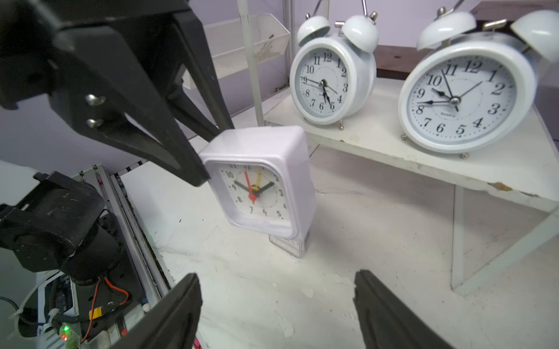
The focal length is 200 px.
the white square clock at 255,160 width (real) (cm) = 6.4
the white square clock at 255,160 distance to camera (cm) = 9.5
